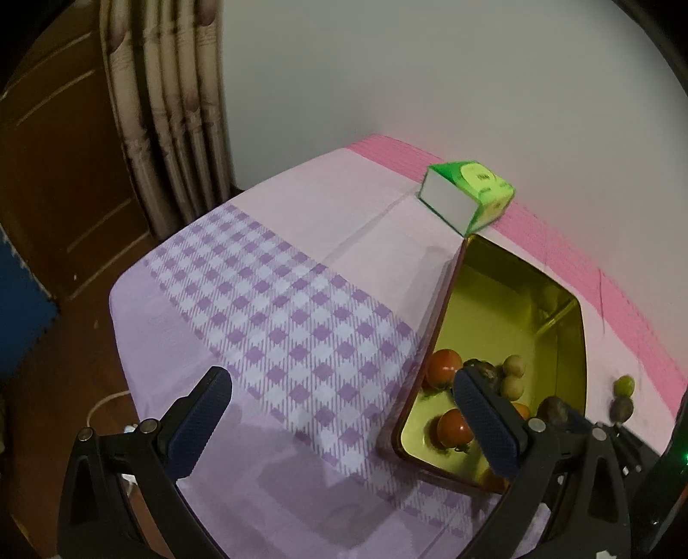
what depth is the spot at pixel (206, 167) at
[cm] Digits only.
86
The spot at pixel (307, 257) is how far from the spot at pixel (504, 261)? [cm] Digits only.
22
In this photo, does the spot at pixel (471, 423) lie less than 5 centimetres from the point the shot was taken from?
No
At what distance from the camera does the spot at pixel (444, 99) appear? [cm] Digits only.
38
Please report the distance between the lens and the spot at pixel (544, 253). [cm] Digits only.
34
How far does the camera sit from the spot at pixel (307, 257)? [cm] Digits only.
27
